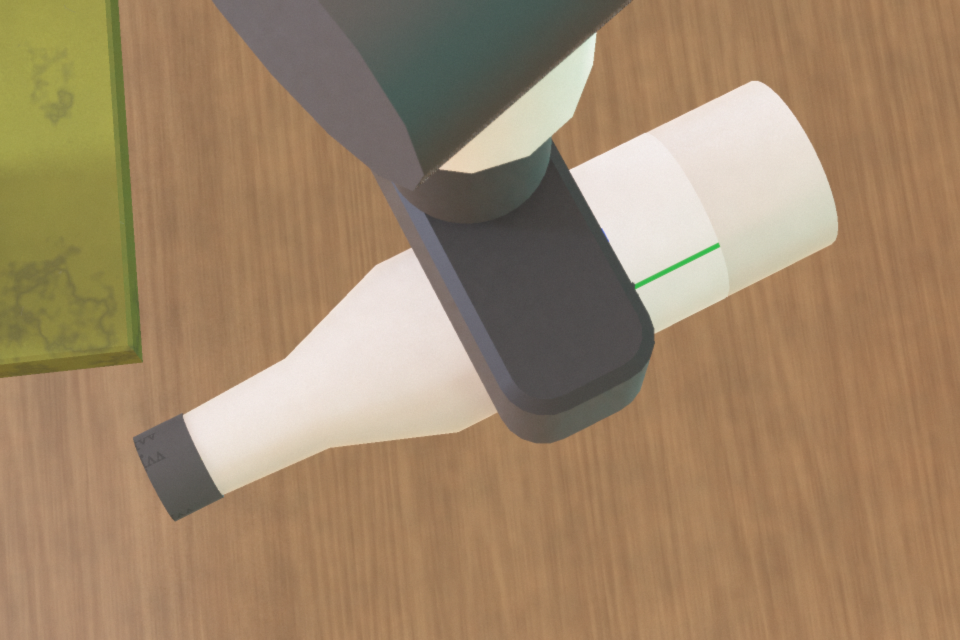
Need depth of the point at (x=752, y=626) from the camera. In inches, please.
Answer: 65.4
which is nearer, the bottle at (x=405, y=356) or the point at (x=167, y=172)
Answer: bottle at (x=405, y=356)
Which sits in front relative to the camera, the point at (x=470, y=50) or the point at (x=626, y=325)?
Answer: point at (x=470, y=50)
